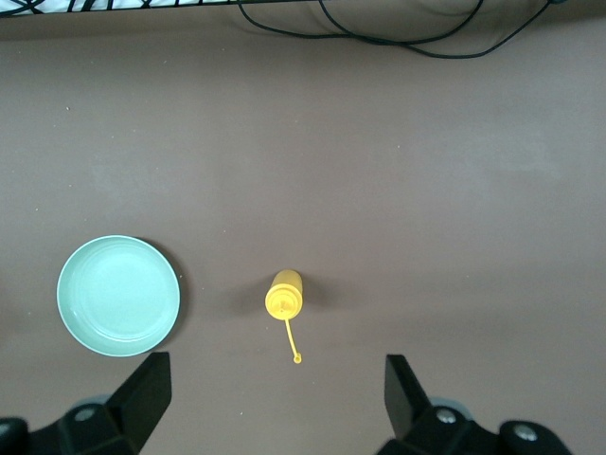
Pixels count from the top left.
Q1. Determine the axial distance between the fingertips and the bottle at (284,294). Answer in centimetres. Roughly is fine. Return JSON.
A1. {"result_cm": 29}

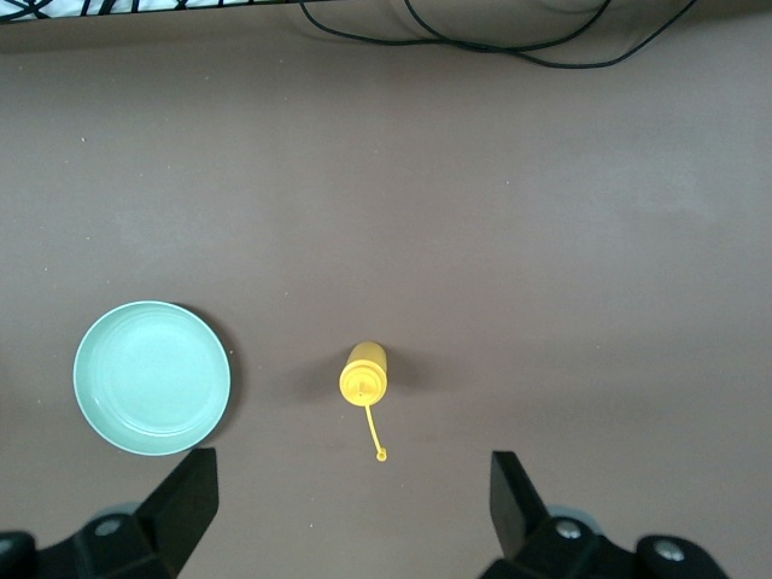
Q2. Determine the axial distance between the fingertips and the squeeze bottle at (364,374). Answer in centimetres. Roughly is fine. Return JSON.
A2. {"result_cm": 29}

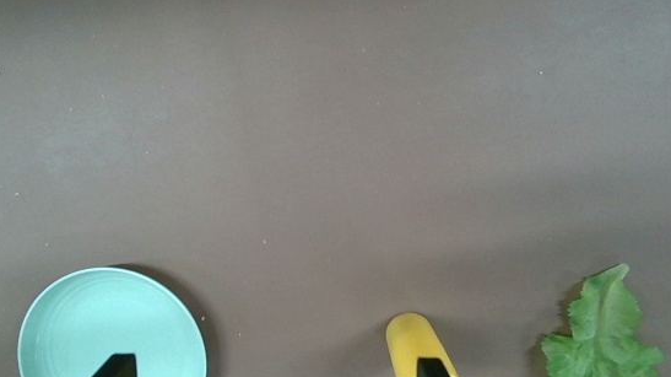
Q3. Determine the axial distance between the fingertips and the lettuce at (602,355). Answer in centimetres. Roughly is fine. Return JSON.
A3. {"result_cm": 29}

